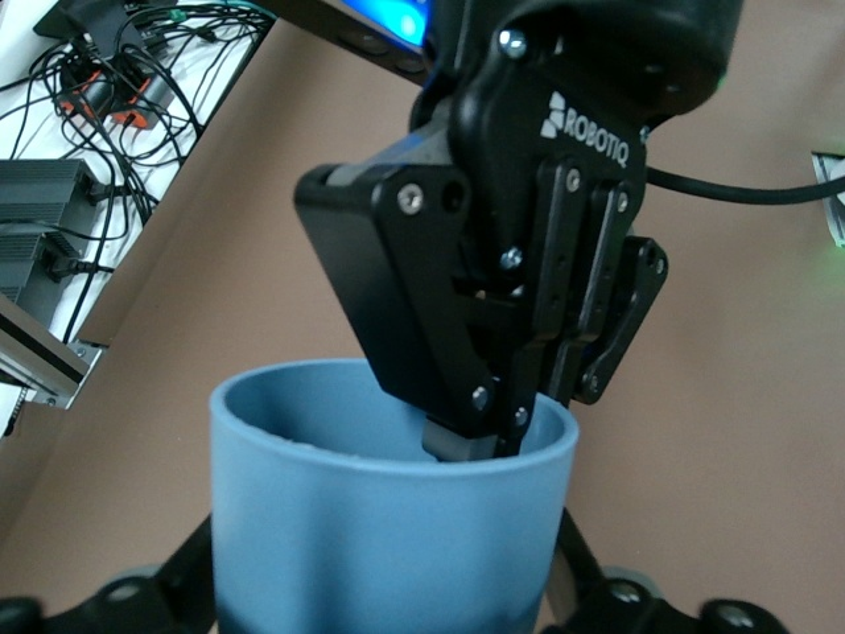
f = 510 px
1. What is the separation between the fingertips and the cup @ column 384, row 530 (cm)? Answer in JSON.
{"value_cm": 7.3}
